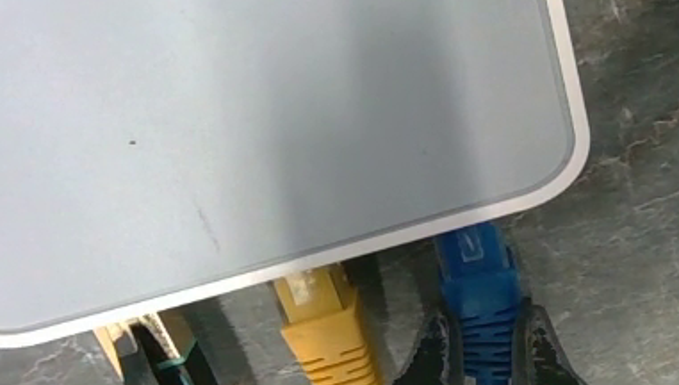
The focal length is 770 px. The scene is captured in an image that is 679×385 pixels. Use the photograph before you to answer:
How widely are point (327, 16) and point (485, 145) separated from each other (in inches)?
1.14

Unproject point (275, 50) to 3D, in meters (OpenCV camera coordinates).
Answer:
(-0.008, -0.020, 0.115)

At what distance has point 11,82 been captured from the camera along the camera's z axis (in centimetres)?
12.3

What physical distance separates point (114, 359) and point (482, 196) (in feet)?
0.24

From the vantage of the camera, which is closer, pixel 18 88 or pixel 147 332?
pixel 18 88

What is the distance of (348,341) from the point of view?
0.14 metres

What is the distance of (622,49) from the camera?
0.13 meters

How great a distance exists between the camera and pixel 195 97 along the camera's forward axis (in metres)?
0.12

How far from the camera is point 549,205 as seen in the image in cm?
14.0

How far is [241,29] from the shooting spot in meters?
0.12

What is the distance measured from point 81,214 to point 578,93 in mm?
77

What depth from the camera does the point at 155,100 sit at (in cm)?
12.0

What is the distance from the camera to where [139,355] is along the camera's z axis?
14.5cm

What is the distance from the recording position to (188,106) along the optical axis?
4.71 inches

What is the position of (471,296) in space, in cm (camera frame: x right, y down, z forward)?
(2.3, 1.8, 13.0)

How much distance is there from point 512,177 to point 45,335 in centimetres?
8.0

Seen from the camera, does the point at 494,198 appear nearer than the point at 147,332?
Yes

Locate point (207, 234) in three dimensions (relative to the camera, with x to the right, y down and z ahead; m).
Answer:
(-0.019, 0.007, 0.126)

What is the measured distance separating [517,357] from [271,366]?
58 mm

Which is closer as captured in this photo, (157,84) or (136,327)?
(157,84)
